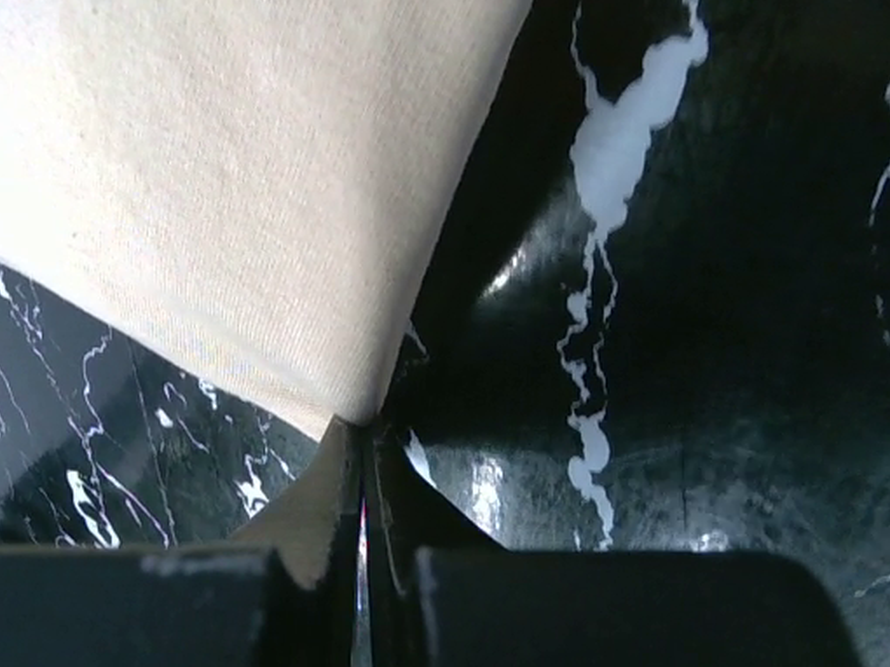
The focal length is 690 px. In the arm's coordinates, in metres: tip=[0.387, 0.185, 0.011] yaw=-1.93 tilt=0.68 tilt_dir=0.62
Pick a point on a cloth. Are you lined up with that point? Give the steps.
Cloth: pixel (206, 121)
Where the gripper would land if it went straight down: (371, 419)
Error right in the image ≈ -0.028 m
Error up in the image ≈ 0.063 m
Image right, in the arm's axes = (cos(yaw), sin(yaw)) = (cos(-1.93), sin(-1.93)) = (-0.352, -0.936)
Image up, in the arm's axes = (-sin(yaw), cos(yaw)) = (0.936, -0.352)
Move = error right · image right + error up · image up = -0.028 · (-0.352, -0.936) + 0.063 · (0.936, -0.352) = (0.069, 0.004) m
New position = tip + move = (0.387, 0.185) + (0.069, 0.004) = (0.456, 0.189) m
Length of the move = √(0.069² + 0.004²) = 0.069 m
Lined up (within 0.02 m)? 0.069 ≥ 0.02, so no
